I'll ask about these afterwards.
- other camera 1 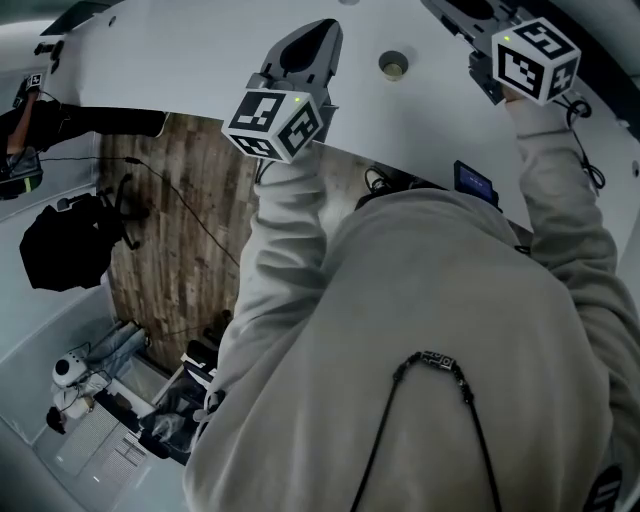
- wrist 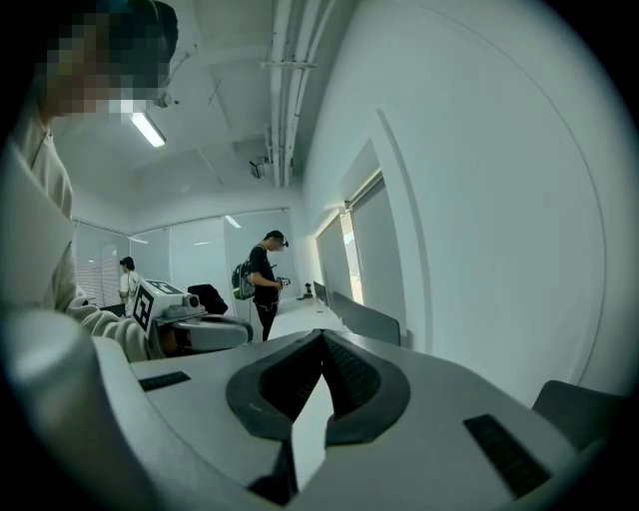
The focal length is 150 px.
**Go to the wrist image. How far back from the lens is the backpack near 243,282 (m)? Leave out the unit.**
1.45

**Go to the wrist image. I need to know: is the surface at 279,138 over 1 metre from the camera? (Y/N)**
Y

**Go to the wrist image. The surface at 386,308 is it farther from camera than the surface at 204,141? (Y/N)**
N

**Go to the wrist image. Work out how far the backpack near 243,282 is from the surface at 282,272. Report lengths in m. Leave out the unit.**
0.95

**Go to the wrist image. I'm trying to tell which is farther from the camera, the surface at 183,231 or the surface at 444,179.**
surface at 183,231

